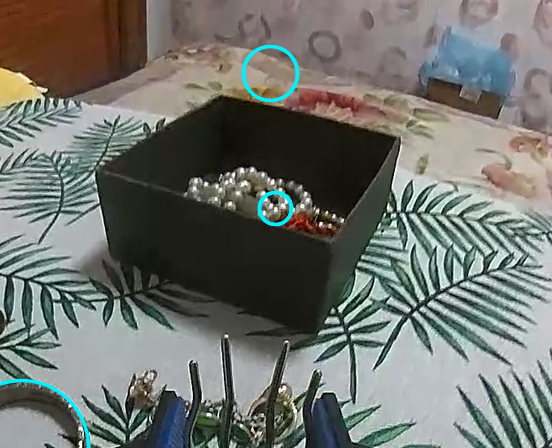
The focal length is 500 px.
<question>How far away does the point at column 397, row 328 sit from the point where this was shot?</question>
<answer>244 mm</answer>
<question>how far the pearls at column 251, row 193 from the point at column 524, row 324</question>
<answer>184 mm</answer>
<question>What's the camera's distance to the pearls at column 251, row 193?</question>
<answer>321 mm</answer>
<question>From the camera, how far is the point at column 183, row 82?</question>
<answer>1264 mm</answer>
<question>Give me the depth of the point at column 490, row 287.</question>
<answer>275 mm</answer>
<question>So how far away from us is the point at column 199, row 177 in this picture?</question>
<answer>334 mm</answer>
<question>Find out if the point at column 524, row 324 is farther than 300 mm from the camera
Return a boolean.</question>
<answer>false</answer>
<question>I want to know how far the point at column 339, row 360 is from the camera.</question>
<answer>224 mm</answer>
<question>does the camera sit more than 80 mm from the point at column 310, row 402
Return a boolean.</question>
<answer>true</answer>
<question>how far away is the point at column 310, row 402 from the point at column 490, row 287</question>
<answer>193 mm</answer>
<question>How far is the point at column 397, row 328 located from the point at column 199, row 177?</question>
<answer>166 mm</answer>
